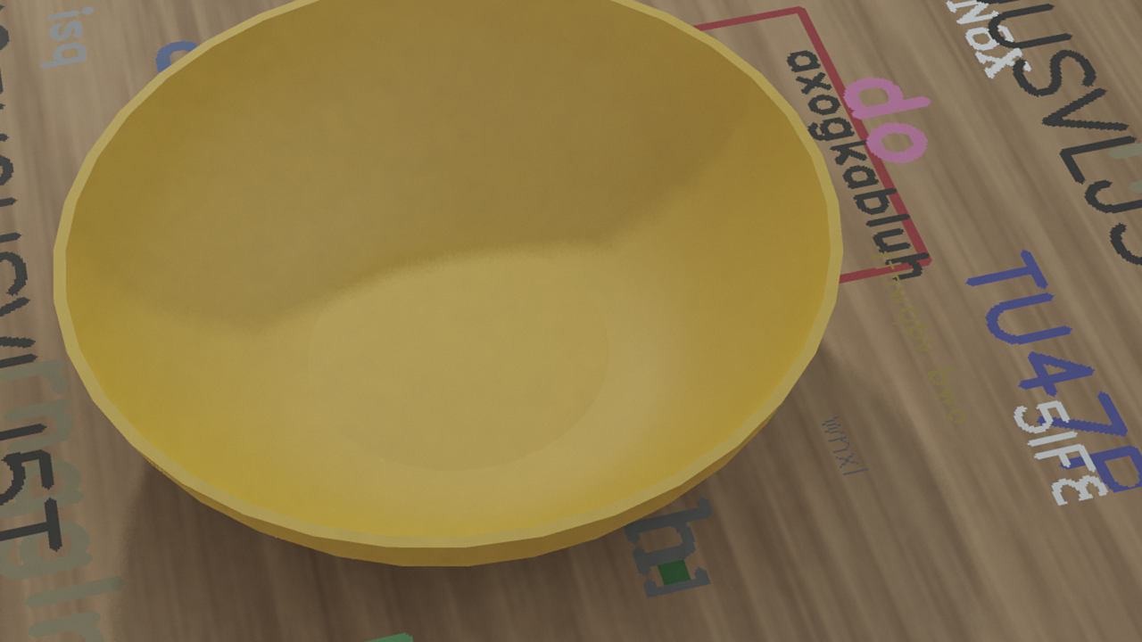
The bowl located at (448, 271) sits 59.3cm from the camera.
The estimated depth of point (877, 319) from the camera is 58.5cm.
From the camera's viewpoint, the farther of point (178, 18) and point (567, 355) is point (178, 18).
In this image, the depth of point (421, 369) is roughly 57.0cm.
